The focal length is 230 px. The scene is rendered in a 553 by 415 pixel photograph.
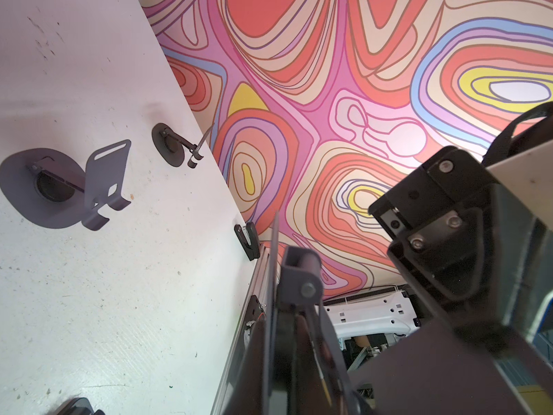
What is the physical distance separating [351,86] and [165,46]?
0.494 meters

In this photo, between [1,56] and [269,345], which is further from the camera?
[1,56]

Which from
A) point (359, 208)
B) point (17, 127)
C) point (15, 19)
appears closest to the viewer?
point (17, 127)

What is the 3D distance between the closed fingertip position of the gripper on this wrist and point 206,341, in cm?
36.3

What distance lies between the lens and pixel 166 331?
32.6 centimetres

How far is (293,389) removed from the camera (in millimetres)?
68

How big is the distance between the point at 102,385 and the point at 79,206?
0.602ft

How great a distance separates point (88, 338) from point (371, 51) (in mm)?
702

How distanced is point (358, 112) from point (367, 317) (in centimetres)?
44.8

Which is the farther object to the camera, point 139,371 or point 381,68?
point 381,68

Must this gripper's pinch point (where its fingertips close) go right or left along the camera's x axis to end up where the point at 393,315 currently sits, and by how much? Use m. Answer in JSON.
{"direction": "right", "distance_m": 0.214}

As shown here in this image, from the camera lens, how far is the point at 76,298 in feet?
0.768

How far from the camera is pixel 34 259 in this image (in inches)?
8.29

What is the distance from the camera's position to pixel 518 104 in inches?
21.80

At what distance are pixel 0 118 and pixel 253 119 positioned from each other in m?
0.491

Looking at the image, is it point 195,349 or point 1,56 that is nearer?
point 1,56

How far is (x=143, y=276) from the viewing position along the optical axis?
0.317 m

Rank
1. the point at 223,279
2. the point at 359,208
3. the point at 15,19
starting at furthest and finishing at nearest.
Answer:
the point at 359,208 > the point at 223,279 > the point at 15,19

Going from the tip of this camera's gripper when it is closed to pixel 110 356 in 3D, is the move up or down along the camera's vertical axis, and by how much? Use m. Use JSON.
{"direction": "down", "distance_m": 0.104}

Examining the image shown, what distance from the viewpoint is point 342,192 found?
68.4cm

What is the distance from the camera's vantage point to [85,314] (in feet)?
0.780

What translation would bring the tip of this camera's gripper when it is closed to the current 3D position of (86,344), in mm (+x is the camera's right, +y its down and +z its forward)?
(-191, 83, 134)

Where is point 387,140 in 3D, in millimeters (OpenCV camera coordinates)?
(287, -165, 616)

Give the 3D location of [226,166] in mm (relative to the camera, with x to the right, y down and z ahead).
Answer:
(-155, -118, 698)

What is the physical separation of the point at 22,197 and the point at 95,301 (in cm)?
12.2

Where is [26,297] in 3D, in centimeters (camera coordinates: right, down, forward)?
(-22.5, 7.5, 19.8)

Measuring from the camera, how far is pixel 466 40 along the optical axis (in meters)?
0.519
